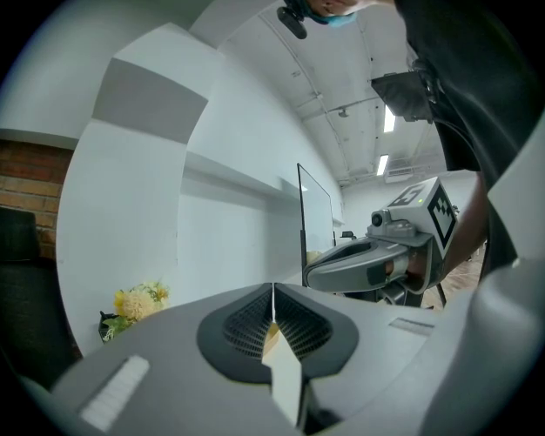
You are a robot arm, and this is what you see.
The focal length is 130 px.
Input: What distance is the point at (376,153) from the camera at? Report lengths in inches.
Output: ~95.7 in.
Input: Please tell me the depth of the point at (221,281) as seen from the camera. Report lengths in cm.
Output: ~71.1 cm.
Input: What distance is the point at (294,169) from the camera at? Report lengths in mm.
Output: ~1359 mm.
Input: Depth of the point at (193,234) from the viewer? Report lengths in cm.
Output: ~61.8 cm.
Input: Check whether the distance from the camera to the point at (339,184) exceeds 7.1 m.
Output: No.
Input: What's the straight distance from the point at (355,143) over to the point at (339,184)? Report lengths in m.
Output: ~1.667 m.
